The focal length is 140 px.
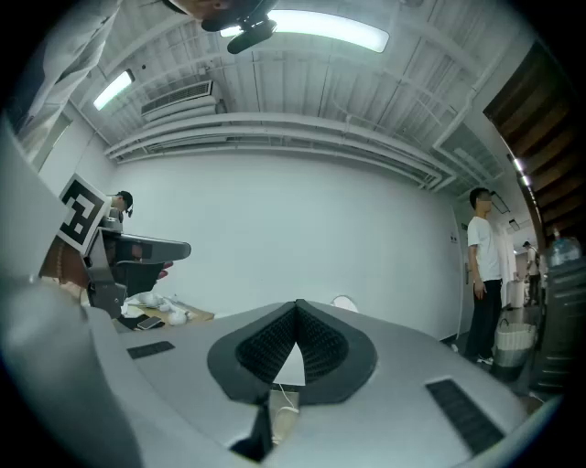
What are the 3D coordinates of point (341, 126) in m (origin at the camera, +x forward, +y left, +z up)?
(1.116, -0.474, 1.048)

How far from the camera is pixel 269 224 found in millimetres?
1291

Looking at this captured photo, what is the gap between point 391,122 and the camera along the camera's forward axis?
116.5 centimetres

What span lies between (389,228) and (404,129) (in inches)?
50.01

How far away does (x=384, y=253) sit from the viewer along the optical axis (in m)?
1.26

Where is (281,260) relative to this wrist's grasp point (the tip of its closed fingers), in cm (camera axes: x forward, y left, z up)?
(109.1, 9.9, -19.3)

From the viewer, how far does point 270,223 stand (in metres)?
1.29

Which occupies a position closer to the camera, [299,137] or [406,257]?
[406,257]

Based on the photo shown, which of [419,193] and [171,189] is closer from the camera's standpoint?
[171,189]

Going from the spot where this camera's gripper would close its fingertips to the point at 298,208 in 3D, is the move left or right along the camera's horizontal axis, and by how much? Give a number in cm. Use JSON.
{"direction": "right", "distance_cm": 6.0}

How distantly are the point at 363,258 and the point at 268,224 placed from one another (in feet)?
3.17

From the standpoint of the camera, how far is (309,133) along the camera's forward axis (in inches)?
49.19

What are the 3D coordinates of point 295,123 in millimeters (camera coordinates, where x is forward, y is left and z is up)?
(1402, -20, 1315)

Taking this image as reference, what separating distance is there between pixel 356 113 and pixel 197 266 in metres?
2.34

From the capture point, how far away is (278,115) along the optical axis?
1.09 metres

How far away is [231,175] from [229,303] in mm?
1351

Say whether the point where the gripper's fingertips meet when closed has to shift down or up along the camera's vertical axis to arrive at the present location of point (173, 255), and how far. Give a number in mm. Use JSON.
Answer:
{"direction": "up", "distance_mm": 26}

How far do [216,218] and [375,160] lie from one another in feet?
6.40

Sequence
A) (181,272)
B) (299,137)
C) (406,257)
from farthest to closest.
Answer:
(299,137), (406,257), (181,272)

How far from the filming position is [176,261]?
1120 millimetres

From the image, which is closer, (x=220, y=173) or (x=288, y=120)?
(x=288, y=120)

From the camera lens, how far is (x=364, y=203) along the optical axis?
56.12 inches

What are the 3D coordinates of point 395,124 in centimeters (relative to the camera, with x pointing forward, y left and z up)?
(116.8, -121.0, 129.8)

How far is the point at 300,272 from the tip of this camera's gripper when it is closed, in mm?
1114

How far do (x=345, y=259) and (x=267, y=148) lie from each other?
1.48 m

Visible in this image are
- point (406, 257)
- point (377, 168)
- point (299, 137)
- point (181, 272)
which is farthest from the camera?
point (377, 168)

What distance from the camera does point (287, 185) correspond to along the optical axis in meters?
1.43
